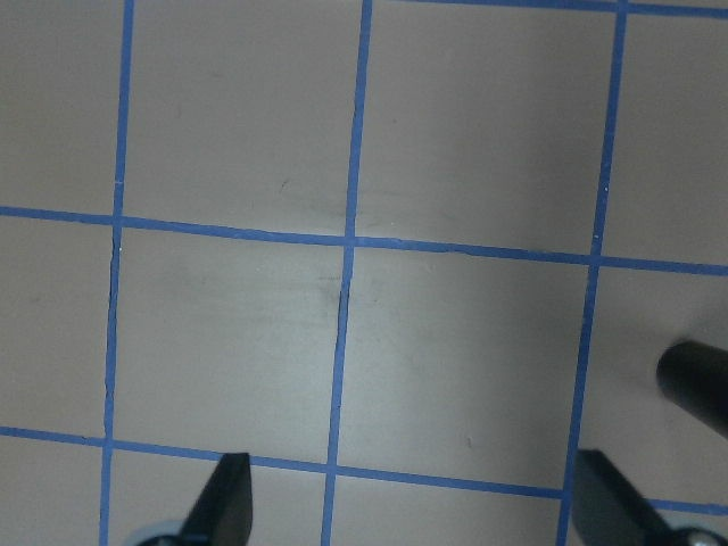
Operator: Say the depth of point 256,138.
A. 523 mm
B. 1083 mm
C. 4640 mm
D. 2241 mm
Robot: A
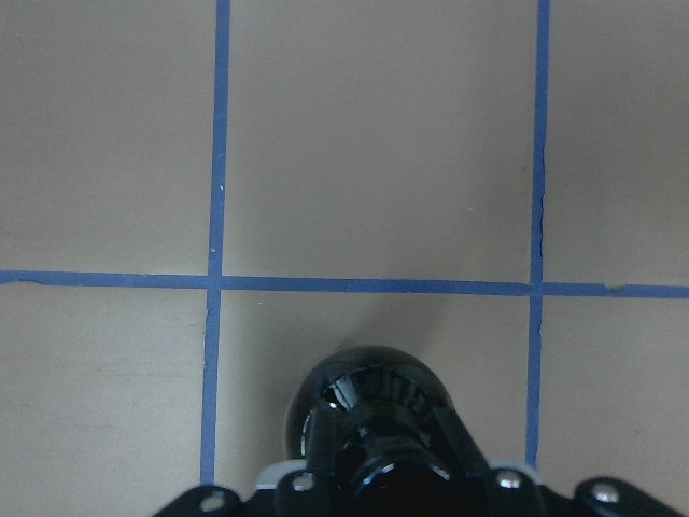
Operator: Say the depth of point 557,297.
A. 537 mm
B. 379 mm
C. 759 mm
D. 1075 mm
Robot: B
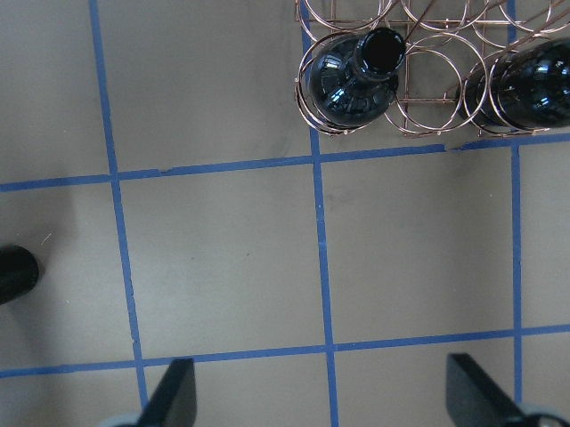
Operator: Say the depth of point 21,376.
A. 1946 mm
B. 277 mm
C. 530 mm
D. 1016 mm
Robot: C
